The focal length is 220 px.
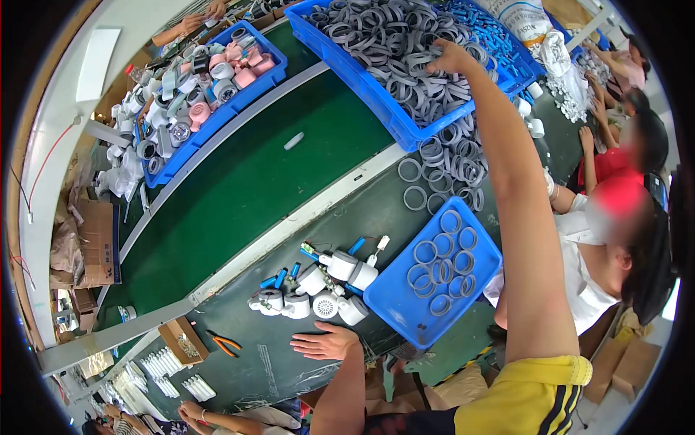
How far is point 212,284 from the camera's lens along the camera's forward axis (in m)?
0.537

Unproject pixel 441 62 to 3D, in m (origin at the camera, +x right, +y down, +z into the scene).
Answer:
(0.187, -0.313, 0.326)

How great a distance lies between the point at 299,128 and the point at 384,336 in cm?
58.6

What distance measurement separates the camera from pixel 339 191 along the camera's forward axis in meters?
0.536

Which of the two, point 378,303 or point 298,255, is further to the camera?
point 298,255

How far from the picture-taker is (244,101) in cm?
51.7

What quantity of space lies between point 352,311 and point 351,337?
87 millimetres

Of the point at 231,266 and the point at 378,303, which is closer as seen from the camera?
the point at 378,303

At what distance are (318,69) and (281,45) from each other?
23.4 centimetres

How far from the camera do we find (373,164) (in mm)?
535

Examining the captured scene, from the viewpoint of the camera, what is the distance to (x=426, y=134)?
1.385 ft

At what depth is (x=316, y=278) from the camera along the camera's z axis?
480 mm

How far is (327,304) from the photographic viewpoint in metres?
0.478

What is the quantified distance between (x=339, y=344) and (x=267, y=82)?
72.2 cm

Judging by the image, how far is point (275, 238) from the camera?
1.749 feet

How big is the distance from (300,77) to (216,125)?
280 millimetres

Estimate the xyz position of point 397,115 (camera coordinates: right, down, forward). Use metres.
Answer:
(0.108, -0.224, 0.425)

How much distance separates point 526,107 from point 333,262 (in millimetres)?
782

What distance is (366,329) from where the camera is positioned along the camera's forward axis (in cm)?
52.2

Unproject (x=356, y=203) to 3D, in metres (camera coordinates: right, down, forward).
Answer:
(0.023, -0.042, 0.534)

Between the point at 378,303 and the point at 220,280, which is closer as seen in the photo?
the point at 378,303
